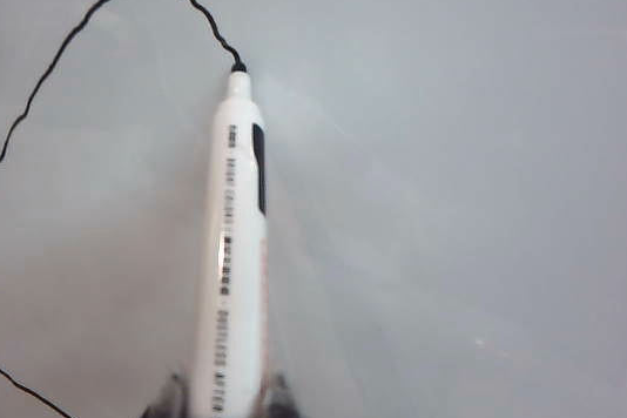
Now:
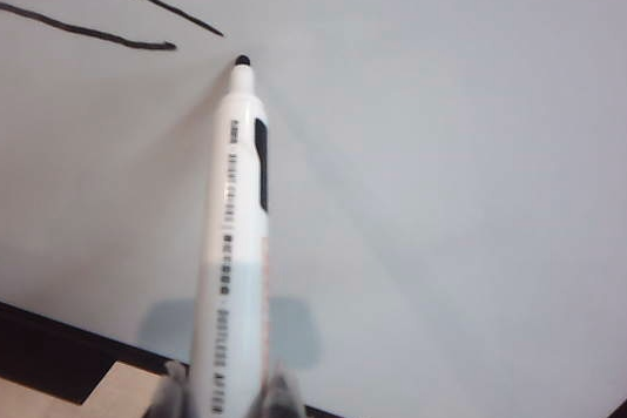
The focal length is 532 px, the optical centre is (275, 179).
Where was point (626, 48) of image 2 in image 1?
out of view
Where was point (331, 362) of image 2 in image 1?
out of view
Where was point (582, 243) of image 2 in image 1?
out of view
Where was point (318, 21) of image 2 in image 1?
out of view
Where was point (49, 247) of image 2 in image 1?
out of view
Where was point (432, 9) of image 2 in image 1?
out of view
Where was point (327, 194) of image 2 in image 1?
out of view
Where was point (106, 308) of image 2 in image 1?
out of view
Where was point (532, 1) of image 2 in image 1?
out of view
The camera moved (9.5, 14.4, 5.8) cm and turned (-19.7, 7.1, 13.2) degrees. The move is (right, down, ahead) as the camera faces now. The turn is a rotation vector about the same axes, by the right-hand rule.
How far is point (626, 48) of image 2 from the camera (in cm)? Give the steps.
Same point in image 1: out of view, so can't triangulate
Depth by eye ≈ 13.6 cm
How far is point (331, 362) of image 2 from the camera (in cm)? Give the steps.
Same point in image 1: out of view, so can't triangulate
Depth by eye ≈ 24.0 cm
